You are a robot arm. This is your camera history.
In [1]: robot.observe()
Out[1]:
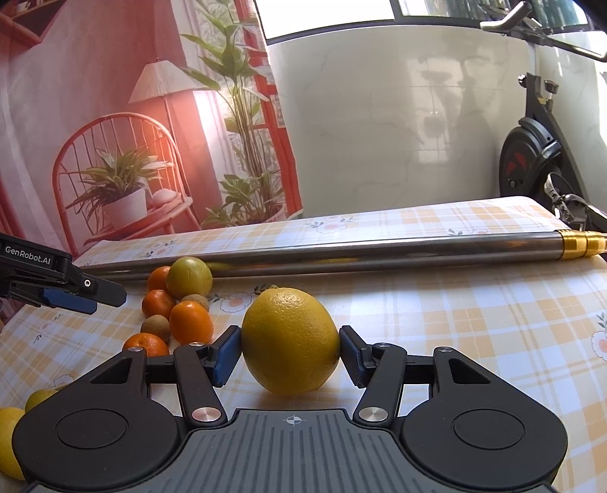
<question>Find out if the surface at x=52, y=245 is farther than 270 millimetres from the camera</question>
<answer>Yes.</answer>
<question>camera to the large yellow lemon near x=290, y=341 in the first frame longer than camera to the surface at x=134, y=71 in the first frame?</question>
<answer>No.</answer>
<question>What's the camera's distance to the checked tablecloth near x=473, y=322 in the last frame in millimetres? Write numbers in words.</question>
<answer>One hundred seventy-two millimetres.</answer>
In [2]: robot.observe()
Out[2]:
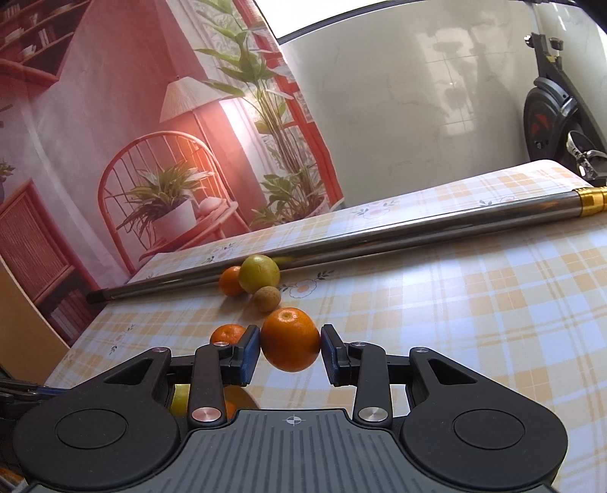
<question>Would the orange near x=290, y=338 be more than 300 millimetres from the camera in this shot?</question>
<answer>No.</answer>
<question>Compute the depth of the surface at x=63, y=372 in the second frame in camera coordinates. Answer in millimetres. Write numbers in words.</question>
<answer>Three hundred seventy-seven millimetres.</answer>
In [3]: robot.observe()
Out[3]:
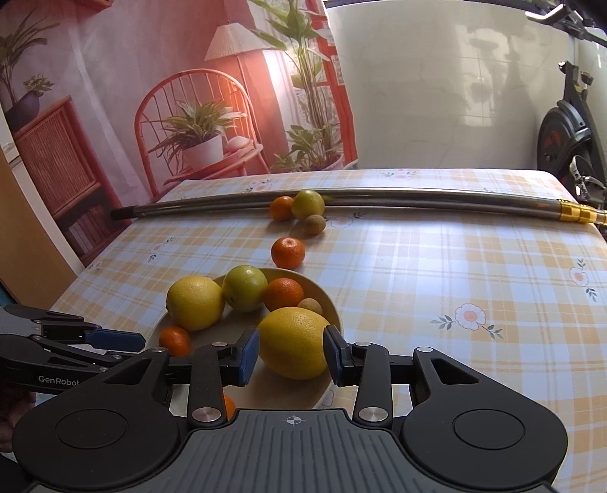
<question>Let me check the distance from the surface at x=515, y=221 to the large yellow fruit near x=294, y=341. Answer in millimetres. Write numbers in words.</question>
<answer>Three hundred thirty-two millimetres.</answer>
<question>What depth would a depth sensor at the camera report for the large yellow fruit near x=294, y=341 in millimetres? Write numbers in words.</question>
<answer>One hundred ninety-four millimetres.</answer>
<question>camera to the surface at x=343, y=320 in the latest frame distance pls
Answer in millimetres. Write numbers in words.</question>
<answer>Two hundred sixty millimetres.</answer>
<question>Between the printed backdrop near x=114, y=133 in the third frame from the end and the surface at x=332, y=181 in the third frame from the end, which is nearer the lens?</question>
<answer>The printed backdrop near x=114, y=133 in the third frame from the end.</answer>
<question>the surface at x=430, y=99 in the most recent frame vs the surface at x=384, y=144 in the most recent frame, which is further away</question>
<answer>The surface at x=384, y=144 in the most recent frame.</answer>
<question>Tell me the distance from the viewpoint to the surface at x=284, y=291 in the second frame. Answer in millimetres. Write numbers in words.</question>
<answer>Three hundred seventeen millimetres.</answer>
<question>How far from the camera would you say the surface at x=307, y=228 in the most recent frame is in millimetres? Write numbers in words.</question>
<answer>Three hundred sixty-nine millimetres.</answer>
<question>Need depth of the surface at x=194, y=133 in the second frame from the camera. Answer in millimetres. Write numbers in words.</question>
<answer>Seven hundred ninety-nine millimetres.</answer>
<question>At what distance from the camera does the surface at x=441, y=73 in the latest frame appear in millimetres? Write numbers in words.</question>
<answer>Nine hundred fifty-one millimetres.</answer>
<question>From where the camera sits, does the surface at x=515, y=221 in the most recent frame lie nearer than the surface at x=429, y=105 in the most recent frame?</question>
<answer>Yes.</answer>
